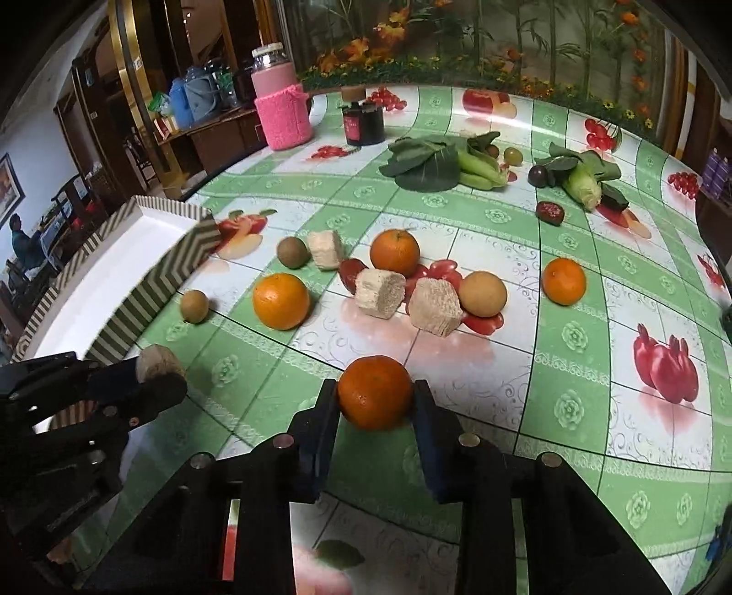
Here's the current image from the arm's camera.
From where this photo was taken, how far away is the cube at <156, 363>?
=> 10.9 cm
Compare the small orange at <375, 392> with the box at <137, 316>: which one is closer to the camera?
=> the small orange
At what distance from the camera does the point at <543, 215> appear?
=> 20.3 cm
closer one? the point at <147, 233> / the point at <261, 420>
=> the point at <261, 420>
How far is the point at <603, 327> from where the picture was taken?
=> 14.3 cm
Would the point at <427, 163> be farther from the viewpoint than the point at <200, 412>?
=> yes
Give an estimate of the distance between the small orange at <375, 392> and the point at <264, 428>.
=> 7.0 cm
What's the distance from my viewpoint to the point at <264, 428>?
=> 13.1 cm
